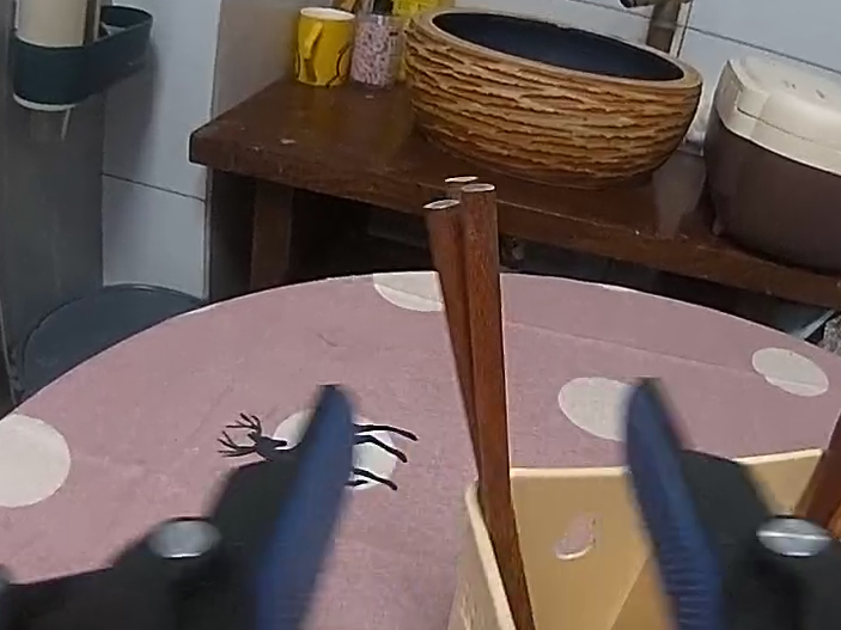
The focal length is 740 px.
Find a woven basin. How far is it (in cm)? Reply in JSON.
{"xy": [531, 97], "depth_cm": 77.6}
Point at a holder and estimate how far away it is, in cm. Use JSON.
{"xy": [46, 75], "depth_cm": 62.5}
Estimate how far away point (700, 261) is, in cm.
78.3
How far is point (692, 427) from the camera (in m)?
0.48
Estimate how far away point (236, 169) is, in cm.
80.4
